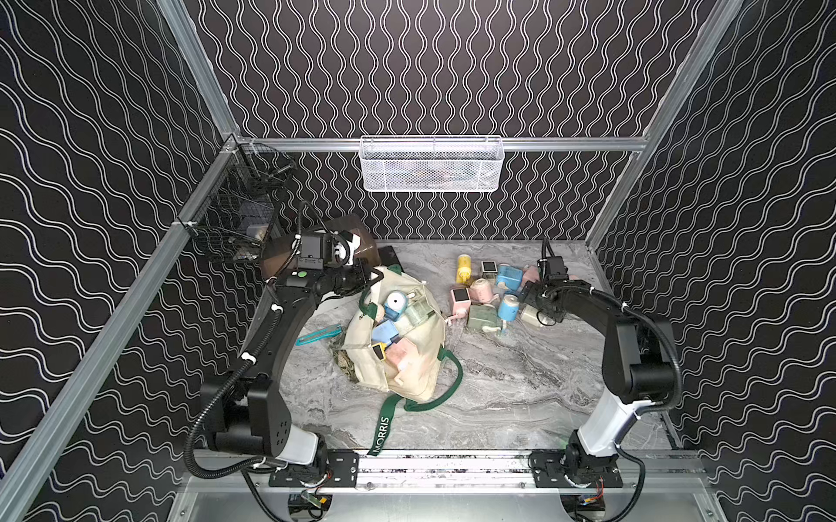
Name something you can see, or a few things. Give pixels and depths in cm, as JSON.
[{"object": "teal utility knife", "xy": [337, 329], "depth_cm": 98.1}, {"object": "white wire basket", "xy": [478, 167], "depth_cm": 88.3}]
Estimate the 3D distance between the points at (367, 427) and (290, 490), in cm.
20.7
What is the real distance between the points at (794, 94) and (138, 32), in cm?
122.2
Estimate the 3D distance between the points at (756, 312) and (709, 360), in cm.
16.2
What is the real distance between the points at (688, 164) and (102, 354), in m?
1.286
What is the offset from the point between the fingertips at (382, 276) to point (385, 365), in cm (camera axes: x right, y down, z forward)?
-0.1, 24.6, 8.0
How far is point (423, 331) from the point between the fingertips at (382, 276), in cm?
26.6
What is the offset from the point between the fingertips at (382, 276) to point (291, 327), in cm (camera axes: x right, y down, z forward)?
-14.4, 9.6, -21.5
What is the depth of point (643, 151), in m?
0.947
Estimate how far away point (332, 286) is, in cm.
68.3
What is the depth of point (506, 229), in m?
1.226
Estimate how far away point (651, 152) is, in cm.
94.7
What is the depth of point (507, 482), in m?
0.751
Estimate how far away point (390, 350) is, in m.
0.900
